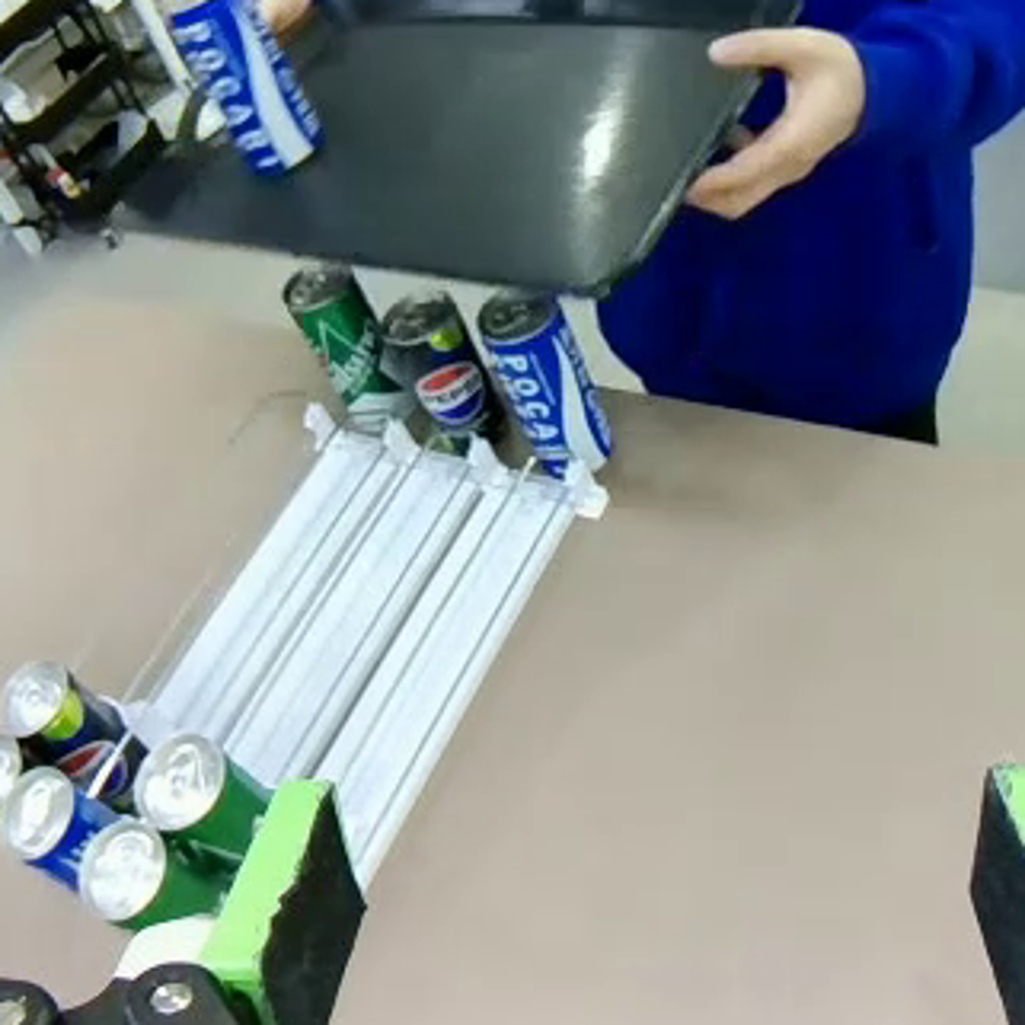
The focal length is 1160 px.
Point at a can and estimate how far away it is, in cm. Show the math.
Pixel: (528, 333)
Opposite edges: (508, 397), (584, 364)
Size in pixels = sqrt((584 - 508)**2 + (397 - 364)**2) = 83 px
True size ~ 5.1 cm
Depth = focal length * true size / size in pixels = 1160 * 5.1 / 83 = 71.3 cm
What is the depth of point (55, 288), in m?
2.759
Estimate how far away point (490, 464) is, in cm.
75.8
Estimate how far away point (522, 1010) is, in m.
0.533
